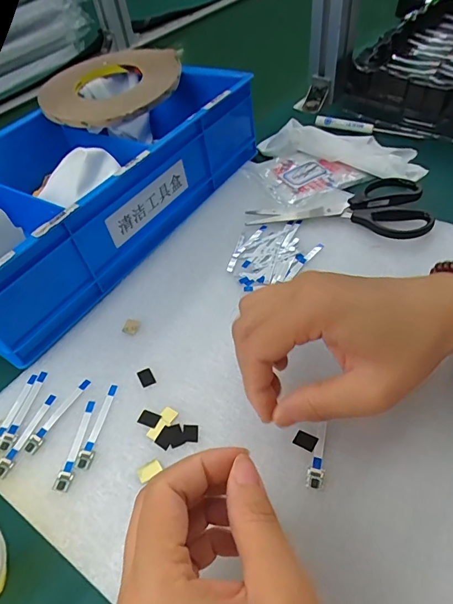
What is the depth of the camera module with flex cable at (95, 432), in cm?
28.4
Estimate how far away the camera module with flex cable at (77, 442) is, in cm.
27.6
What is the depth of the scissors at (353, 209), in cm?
39.8
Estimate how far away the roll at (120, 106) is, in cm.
46.3
